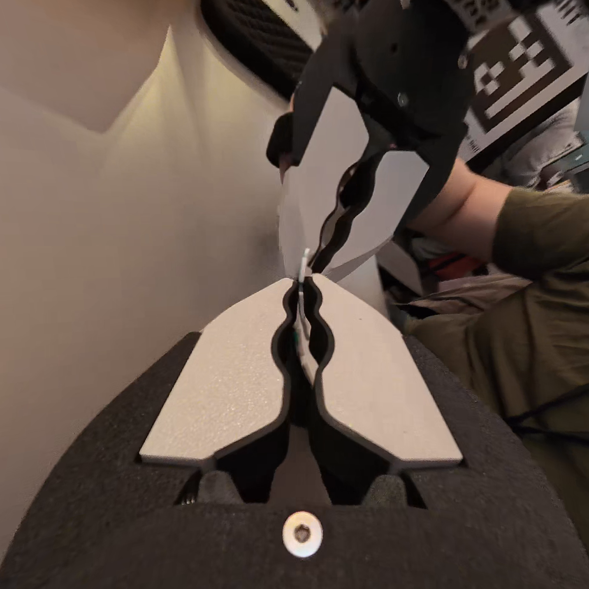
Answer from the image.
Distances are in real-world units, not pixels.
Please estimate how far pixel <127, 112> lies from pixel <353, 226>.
15.7 cm.
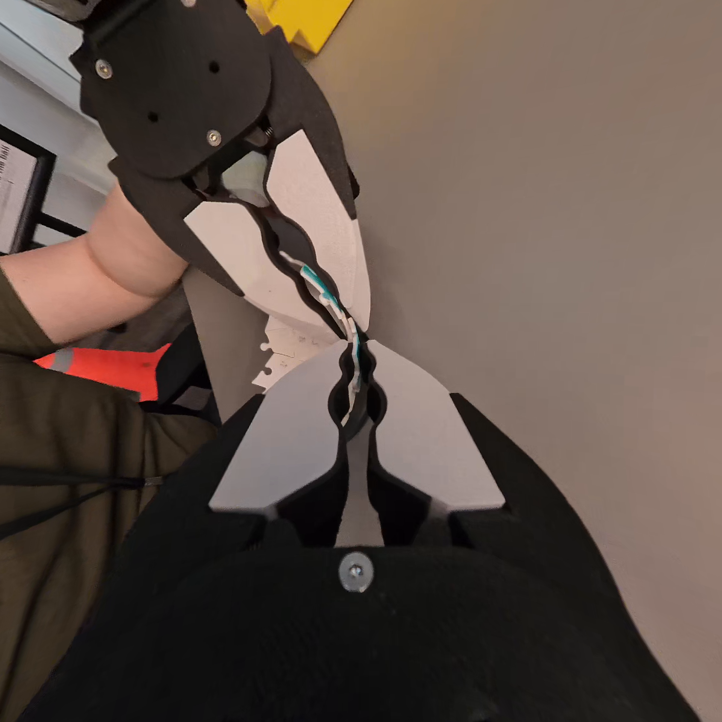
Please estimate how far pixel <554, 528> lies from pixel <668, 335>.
11.2 cm.
